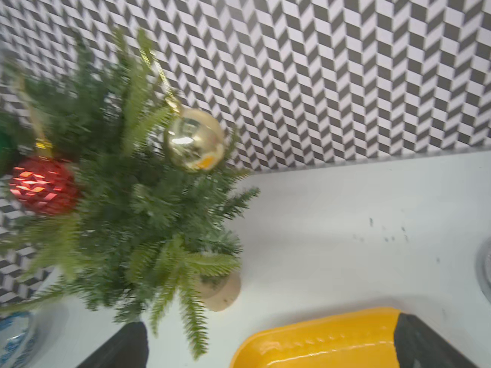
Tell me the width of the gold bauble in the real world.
about 5.5 centimetres

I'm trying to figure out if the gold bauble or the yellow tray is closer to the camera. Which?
the gold bauble

